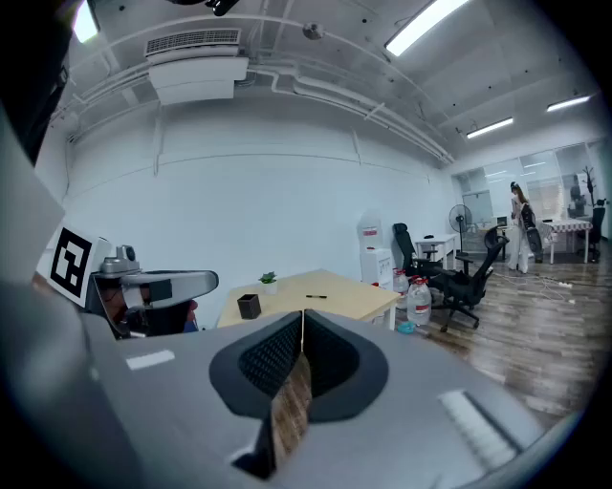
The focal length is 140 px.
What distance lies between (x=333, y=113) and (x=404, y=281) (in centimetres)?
278.3

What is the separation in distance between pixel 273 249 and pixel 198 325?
1143 millimetres

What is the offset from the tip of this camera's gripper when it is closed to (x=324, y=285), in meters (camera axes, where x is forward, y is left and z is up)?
(1.039, -0.185, -0.312)

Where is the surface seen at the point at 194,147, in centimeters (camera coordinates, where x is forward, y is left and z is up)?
(122.9, 121.4, 104.7)

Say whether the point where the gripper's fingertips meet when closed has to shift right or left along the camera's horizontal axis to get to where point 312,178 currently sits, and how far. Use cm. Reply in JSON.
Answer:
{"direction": "right", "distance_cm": 12.1}

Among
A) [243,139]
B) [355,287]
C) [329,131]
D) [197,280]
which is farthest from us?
[329,131]

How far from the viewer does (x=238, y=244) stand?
138.3 centimetres

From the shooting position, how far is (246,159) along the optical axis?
142.9 centimetres

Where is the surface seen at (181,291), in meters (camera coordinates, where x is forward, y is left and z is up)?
(0.132, 0.139, -0.059)

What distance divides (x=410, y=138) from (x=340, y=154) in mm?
1688

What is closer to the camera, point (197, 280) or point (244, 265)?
point (197, 280)

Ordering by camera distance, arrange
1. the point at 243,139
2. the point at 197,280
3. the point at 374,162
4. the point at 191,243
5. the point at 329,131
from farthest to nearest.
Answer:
1. the point at 374,162
2. the point at 329,131
3. the point at 243,139
4. the point at 191,243
5. the point at 197,280

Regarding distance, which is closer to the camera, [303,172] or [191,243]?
[191,243]

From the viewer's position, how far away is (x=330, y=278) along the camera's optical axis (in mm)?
1290

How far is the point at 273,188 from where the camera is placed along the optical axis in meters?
1.52

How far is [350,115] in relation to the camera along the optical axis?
2.01 m

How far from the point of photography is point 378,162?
212.7cm

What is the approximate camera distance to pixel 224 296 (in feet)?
4.28

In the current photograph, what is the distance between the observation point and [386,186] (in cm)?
215.8

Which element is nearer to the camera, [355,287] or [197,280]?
[197,280]

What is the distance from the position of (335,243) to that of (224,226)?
4.157 feet

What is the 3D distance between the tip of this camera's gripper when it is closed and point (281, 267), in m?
1.45

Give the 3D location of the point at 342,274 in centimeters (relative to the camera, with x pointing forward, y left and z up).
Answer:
(178.0, -50.9, -43.4)

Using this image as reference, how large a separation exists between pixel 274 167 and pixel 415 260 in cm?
227.8

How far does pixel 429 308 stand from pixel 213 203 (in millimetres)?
2598

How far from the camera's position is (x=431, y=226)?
8.820 feet

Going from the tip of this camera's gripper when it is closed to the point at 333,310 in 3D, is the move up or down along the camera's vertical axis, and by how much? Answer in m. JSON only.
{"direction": "down", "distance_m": 0.329}
